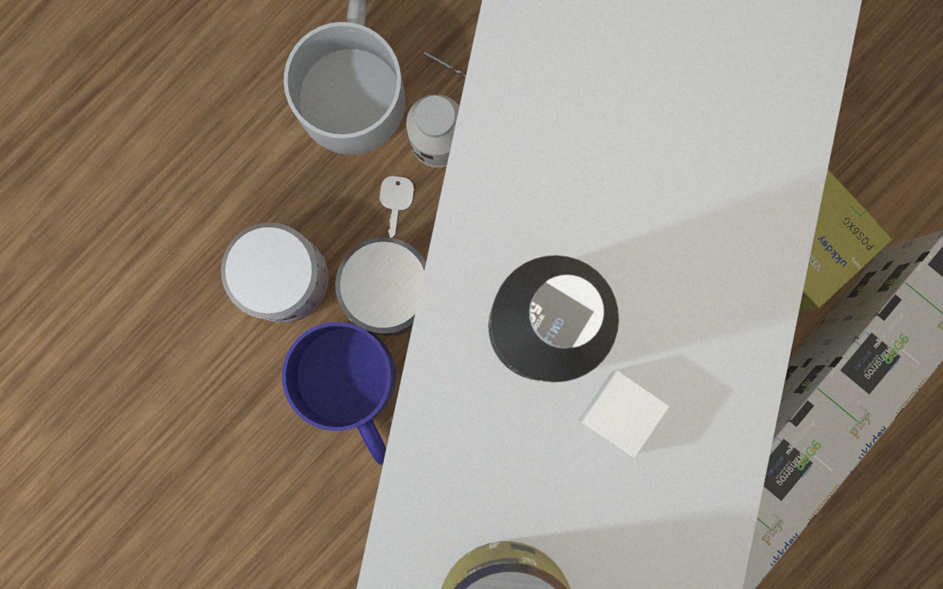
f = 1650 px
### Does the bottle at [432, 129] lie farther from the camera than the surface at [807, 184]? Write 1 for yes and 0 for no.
1

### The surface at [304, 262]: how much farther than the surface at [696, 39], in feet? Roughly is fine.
1

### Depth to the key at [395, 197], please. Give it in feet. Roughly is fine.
4

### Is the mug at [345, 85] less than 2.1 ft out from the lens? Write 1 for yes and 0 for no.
0

